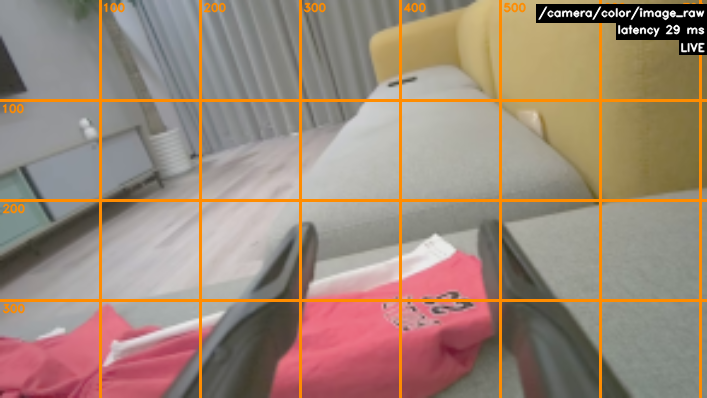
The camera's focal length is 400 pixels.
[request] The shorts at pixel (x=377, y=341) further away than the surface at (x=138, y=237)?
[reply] no
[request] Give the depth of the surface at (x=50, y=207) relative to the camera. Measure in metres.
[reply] about 2.26 metres
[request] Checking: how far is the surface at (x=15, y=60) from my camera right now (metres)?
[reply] about 2.57 metres
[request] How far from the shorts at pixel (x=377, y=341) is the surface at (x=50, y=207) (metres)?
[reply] about 2.59 metres
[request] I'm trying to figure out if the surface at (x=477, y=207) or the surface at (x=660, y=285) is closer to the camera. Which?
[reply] the surface at (x=660, y=285)
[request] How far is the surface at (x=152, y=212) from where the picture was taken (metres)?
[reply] about 2.53 metres
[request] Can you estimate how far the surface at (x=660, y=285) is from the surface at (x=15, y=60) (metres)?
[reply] about 3.36 metres
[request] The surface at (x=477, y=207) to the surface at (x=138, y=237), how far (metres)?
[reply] about 1.98 metres
